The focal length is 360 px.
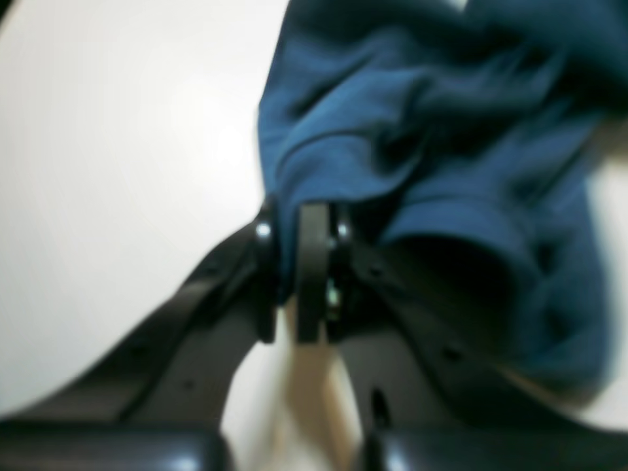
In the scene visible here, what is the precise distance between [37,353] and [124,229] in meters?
0.077

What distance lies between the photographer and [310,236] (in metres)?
0.095

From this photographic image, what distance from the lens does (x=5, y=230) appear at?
207mm

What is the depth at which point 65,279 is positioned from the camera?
0.617 feet

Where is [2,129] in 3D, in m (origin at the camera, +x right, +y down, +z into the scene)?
(-0.223, -0.076, 0.240)

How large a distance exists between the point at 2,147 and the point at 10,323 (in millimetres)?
131

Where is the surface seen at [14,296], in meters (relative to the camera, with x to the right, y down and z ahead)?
(-0.169, 0.034, 0.189)

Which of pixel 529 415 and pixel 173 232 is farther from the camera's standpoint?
pixel 173 232

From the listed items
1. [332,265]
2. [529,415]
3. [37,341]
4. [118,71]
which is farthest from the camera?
[118,71]

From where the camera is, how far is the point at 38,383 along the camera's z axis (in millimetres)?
168

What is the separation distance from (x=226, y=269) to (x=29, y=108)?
10.41 inches

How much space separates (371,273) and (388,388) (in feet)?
0.084

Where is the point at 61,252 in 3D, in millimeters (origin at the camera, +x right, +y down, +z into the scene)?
(-145, 10, 195)

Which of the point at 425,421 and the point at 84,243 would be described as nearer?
the point at 425,421

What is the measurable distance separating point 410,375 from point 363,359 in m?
0.023

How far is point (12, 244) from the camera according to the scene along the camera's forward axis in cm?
20.2

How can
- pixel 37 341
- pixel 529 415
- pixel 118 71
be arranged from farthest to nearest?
pixel 118 71
pixel 37 341
pixel 529 415

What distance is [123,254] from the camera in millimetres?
189

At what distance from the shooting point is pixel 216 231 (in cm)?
18.9

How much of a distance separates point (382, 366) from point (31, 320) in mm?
198

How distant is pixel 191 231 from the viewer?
19.1 cm

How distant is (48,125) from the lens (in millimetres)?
236

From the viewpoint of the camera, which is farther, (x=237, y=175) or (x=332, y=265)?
(x=237, y=175)
